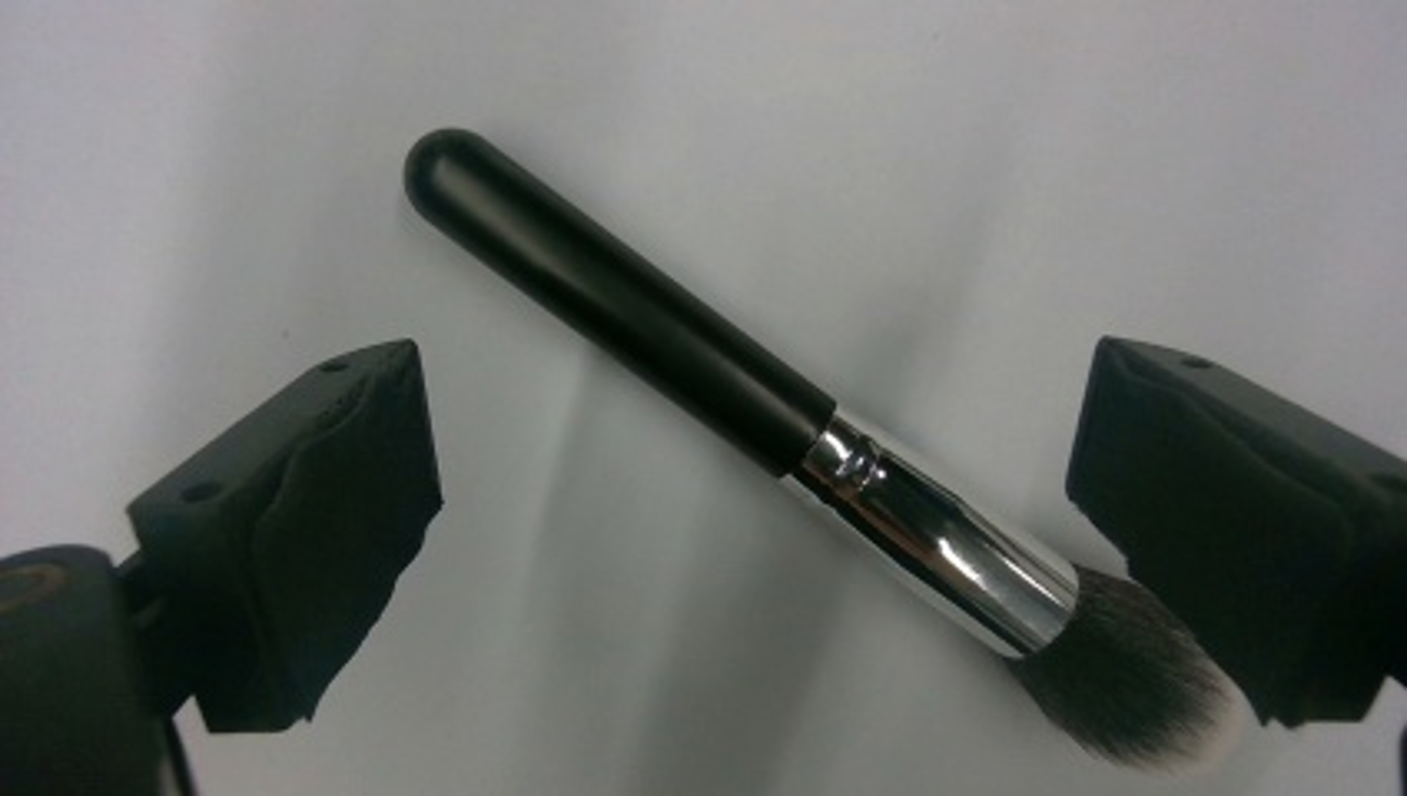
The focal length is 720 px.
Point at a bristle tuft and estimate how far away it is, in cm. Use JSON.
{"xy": [1126, 684], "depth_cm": 11.8}
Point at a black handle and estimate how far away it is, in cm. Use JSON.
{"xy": [535, 240], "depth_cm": 11.4}
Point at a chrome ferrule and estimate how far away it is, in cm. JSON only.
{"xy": [990, 575], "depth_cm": 11.8}
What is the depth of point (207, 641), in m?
0.062
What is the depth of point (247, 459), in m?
0.066
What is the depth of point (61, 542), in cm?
13.5
